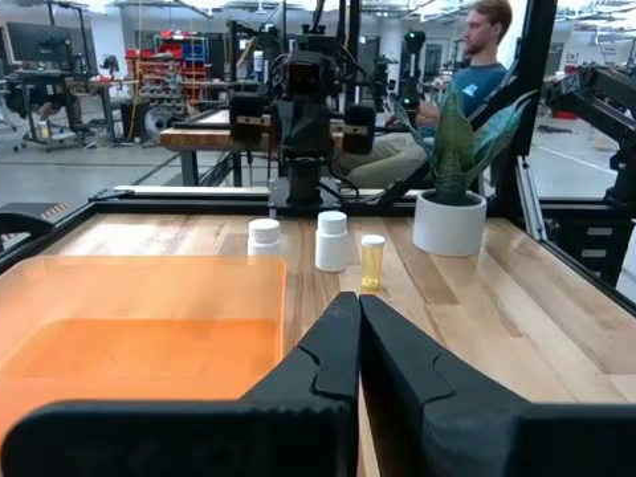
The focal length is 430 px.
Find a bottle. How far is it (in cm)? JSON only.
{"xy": [333, 236], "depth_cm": 54.4}
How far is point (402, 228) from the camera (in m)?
0.71
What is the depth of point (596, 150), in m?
4.23
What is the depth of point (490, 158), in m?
0.59
